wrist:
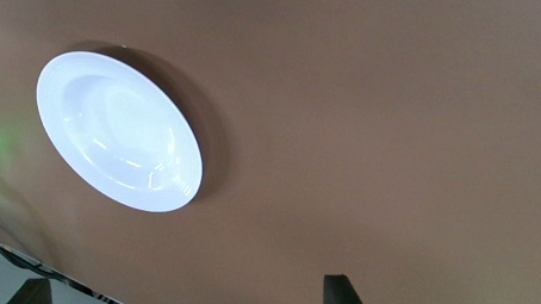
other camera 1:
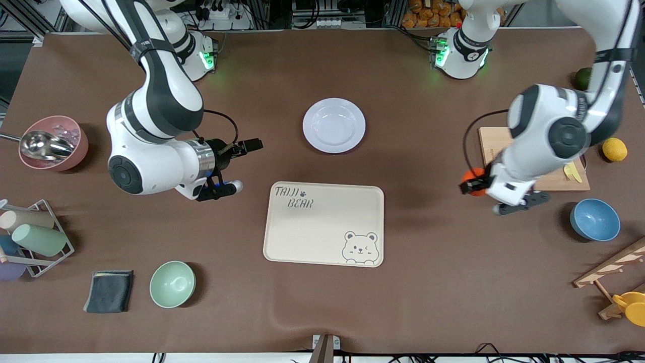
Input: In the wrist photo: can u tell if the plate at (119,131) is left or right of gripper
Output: Left.
